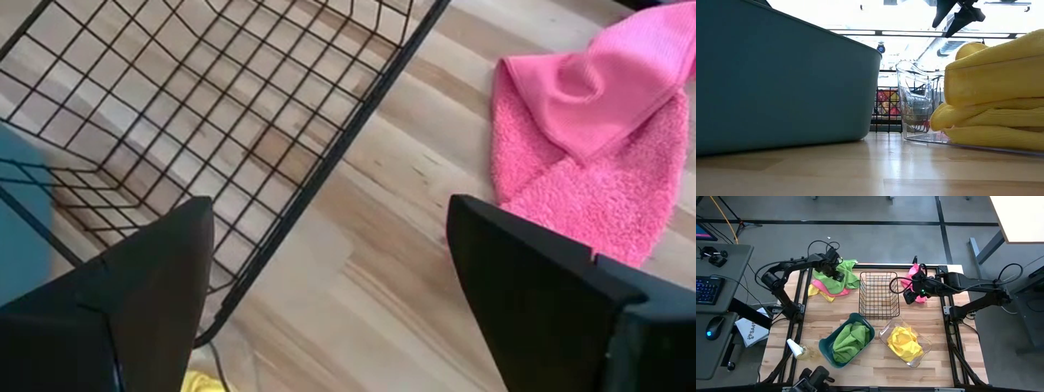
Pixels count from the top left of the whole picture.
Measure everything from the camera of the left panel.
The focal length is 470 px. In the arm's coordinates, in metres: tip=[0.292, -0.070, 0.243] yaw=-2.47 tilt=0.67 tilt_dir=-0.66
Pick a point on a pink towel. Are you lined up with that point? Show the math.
Pink towel: at (601, 123)
Going straight down, the gripper lands at: (370, 259)
Error right in the image: about 0.167 m
Error up in the image: about 0.092 m
Image right, in the arm's axes = (cos(yaw), sin(yaw)) = (cos(-2.47), sin(-2.47)) = (-0.783, -0.622)
Image up, in the arm's axes = (-sin(yaw), cos(yaw)) = (0.622, -0.783)
Move = error right * image right + error up * image up = 0.167 * (-0.783, -0.622) + 0.092 * (0.622, -0.783) = (-0.074, -0.176) m
New position = tip + move = (0.292, -0.070) + (-0.074, -0.176) = (0.218, -0.246) m
Length of the move = sqrt((-0.074)^2 + (-0.176)^2) = 0.191 m
Lined up (within 0.02 m)? 0.191 >= 0.02, so no
